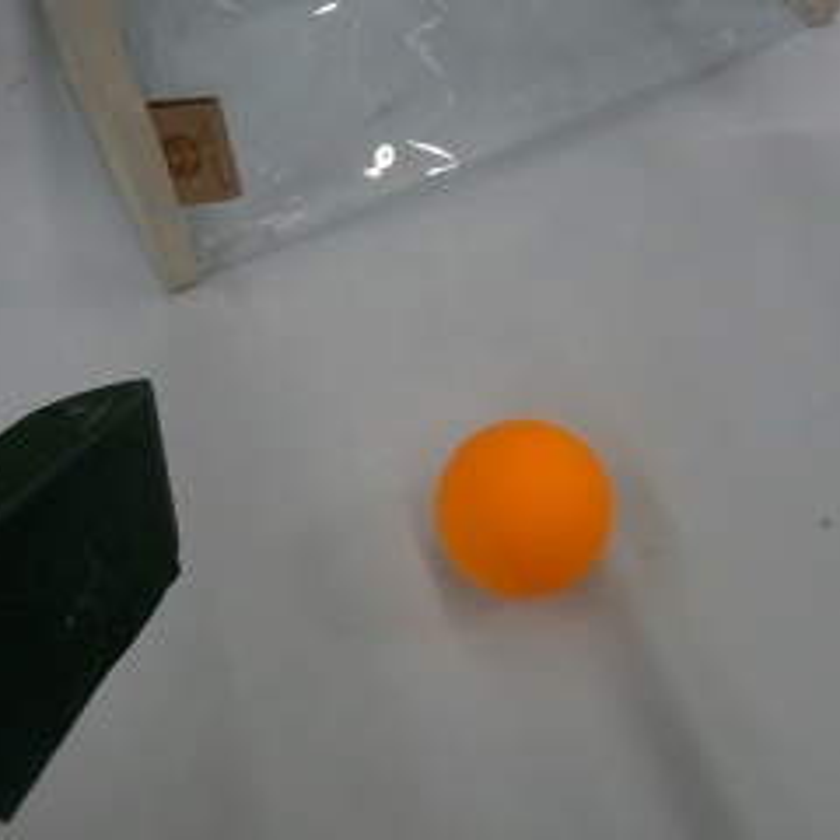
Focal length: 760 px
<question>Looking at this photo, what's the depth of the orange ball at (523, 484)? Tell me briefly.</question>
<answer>The camera is separated from the orange ball at (523, 484) by 157 mm.</answer>
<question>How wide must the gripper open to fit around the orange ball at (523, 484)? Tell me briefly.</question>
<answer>Edge to edge, the orange ball at (523, 484) spans 37 mm.</answer>
